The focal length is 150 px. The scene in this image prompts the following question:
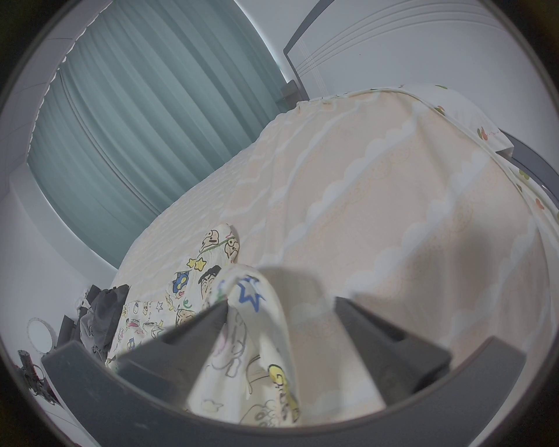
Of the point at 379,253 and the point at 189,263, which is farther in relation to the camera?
the point at 189,263

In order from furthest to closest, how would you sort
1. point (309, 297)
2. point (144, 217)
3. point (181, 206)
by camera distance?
point (144, 217)
point (181, 206)
point (309, 297)

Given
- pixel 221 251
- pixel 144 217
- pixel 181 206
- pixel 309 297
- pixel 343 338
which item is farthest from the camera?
pixel 144 217

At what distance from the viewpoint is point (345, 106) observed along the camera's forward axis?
170mm

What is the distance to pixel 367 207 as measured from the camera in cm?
11.6

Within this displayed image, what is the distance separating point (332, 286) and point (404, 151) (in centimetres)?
13.6

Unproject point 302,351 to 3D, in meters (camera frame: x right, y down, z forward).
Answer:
(0.019, 0.103, 0.099)

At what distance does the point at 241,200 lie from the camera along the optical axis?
31.7 centimetres

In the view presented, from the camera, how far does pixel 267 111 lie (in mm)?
1137

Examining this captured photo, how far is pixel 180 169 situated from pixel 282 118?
1.231m

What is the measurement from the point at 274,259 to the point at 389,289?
0.123m

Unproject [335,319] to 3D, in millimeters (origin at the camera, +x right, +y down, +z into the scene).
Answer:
(45, 75, 103)

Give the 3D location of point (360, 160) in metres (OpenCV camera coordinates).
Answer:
(0.077, -0.059, 0.126)

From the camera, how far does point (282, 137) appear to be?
0.852 ft

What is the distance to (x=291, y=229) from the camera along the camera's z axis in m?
0.173

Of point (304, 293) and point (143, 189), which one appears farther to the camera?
point (143, 189)

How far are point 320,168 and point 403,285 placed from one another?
13.5 cm

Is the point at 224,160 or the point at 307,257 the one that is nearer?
the point at 307,257

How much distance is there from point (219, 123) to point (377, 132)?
133.6 centimetres

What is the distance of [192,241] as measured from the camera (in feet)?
1.204

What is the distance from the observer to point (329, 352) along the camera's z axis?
9.0cm

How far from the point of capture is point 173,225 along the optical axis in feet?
1.972

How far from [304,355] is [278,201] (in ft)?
0.589
